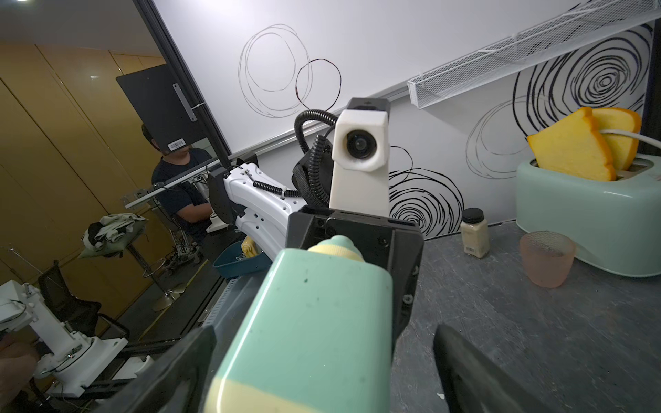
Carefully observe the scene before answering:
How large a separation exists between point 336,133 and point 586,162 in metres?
0.524

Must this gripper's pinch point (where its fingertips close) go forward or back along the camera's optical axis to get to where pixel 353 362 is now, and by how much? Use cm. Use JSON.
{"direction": "back", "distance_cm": 2.6}

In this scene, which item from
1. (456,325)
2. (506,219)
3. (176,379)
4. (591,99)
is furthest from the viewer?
(506,219)

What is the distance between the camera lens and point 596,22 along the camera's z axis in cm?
43.3

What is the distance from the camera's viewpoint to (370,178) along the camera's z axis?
16.2 centimetres

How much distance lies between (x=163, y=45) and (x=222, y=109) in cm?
18.7

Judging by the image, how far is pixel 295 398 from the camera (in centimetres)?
6.3

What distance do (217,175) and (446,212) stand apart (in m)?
0.630

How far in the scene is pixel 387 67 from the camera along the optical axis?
0.555 metres

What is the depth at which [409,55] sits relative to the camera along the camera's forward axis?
0.539 m

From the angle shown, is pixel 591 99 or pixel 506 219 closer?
pixel 591 99

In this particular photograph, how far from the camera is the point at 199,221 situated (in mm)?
1415

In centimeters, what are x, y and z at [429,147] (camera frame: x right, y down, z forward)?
(28.6, -14.7, 62.3)

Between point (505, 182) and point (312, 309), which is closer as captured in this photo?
point (312, 309)

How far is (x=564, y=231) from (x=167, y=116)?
41.44 inches

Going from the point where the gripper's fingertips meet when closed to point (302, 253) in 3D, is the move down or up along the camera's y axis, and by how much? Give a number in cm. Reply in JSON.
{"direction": "up", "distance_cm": 3.1}

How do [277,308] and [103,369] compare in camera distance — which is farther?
[103,369]

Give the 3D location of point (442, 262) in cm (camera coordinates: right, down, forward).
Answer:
(29.7, 13.2, 57.8)

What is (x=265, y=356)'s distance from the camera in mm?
71

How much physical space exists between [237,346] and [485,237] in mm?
604

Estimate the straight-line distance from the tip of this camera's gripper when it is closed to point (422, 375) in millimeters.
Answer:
409

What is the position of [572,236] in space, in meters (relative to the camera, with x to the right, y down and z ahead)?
(0.467, 0.054, 0.434)

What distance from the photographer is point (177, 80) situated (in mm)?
620

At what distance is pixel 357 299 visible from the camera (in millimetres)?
84

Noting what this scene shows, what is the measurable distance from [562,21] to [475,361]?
2.176ft

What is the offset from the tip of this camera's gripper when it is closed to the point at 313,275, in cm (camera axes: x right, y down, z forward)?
(-0.5, -2.5, -0.4)

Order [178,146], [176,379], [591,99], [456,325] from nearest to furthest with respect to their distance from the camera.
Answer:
1. [176,379]
2. [456,325]
3. [591,99]
4. [178,146]
